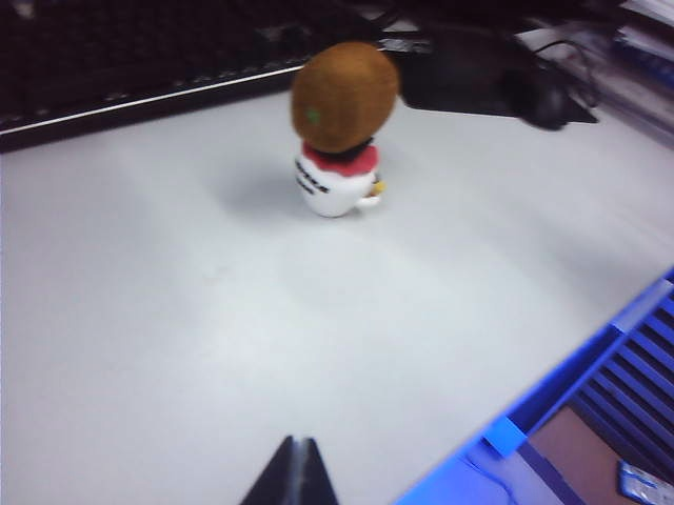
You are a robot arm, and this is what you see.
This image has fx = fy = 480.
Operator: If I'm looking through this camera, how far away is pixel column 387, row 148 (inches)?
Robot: 16.5 inches
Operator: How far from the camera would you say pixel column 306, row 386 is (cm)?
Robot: 22.9 centimetres
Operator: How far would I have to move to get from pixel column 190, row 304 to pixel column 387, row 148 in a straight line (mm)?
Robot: 237 millimetres
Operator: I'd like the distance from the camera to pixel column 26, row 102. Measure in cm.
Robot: 30.7 centimetres
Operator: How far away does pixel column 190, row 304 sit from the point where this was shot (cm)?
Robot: 25.2 centimetres
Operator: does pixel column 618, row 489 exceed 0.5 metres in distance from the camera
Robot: Yes
